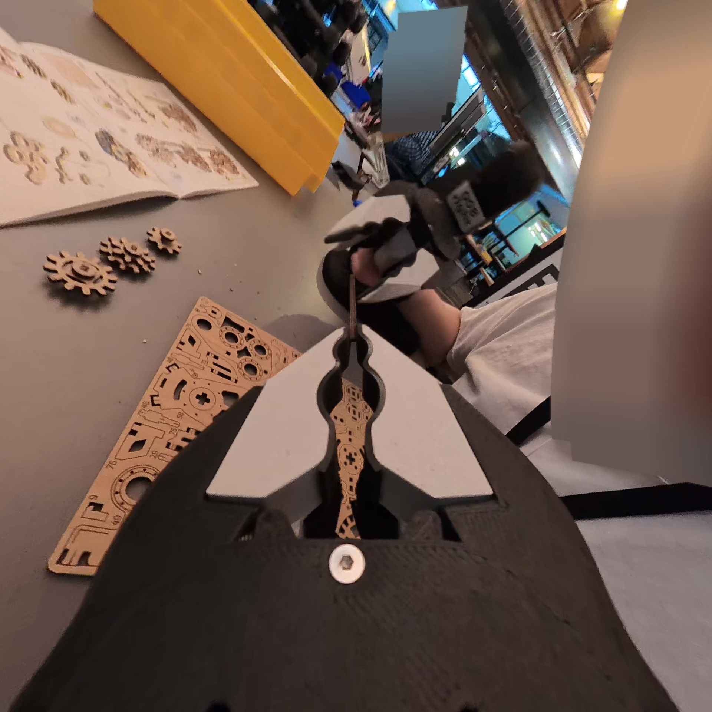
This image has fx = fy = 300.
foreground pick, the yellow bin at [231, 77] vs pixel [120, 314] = pixel [120, 314]
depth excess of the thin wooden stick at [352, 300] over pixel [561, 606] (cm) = 13
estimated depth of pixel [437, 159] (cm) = 163
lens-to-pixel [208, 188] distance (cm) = 30
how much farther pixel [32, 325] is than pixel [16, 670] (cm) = 5
